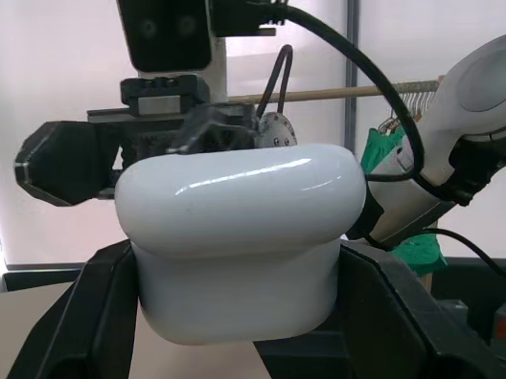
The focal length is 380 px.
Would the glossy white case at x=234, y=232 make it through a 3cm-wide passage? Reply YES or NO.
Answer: NO.
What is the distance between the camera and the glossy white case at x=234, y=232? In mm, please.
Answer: About 76mm.
